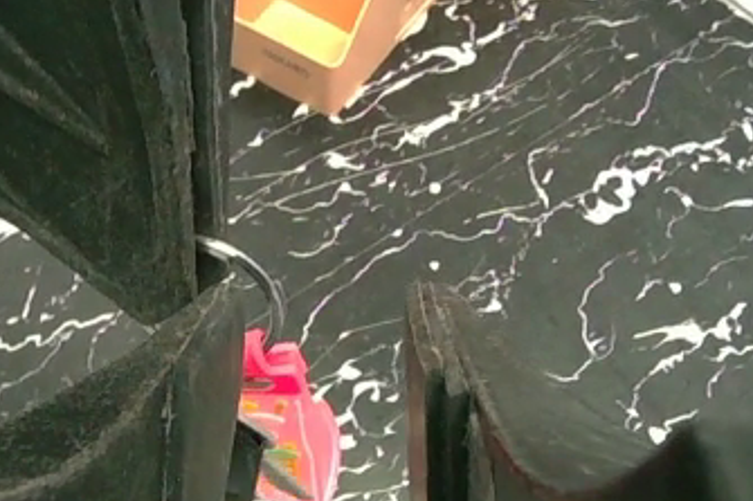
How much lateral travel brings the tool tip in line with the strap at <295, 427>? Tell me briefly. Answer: 0.007 m to the left.
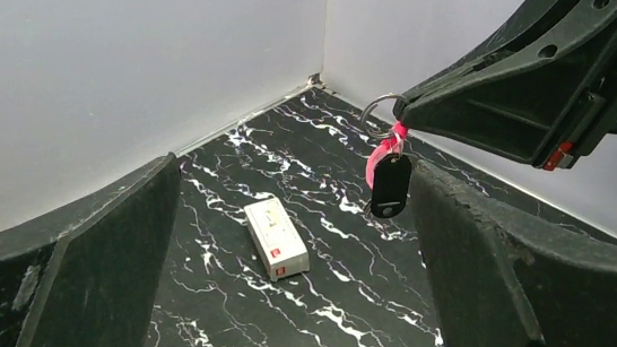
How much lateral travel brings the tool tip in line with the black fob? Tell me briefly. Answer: 0.055 m to the right.
